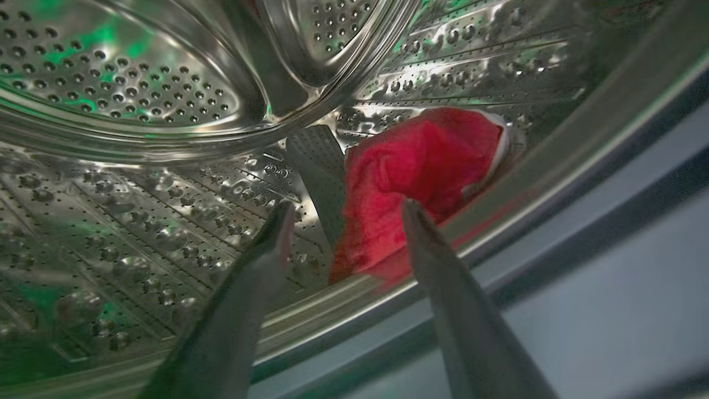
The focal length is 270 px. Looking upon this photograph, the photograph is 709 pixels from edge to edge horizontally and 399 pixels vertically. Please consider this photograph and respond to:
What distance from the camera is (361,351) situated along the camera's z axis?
0.155 meters

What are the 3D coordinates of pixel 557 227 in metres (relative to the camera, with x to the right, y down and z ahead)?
(0.103, 0.018, 0.136)

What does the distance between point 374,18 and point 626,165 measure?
1.134 ft

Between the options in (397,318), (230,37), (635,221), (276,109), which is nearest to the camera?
(635,221)

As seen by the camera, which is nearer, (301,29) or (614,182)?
(614,182)

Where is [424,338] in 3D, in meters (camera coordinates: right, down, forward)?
(0.040, 0.081, 0.152)

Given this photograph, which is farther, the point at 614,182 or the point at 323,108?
the point at 323,108

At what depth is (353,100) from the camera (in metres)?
0.398

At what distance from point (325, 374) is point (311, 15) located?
36.7 cm

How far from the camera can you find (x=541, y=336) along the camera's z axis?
0.437ft

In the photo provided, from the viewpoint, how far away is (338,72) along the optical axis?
396 mm

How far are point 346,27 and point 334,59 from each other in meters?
0.042

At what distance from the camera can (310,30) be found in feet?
1.132

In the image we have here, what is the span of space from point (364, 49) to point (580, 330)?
0.381m

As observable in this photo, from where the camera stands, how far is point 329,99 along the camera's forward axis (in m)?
0.406

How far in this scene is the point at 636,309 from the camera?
0.380ft

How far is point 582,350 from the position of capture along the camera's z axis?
124mm
